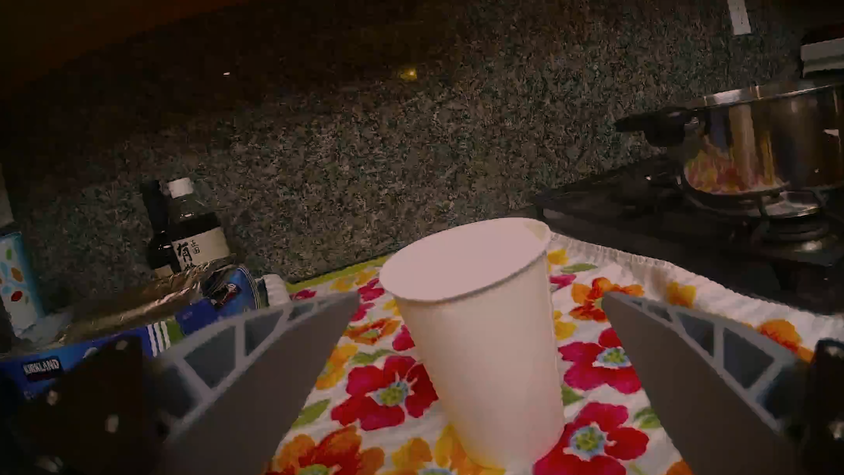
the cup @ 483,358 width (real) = 6.4 cm.
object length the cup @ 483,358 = 12.4 cm.
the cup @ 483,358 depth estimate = 15.2 cm.
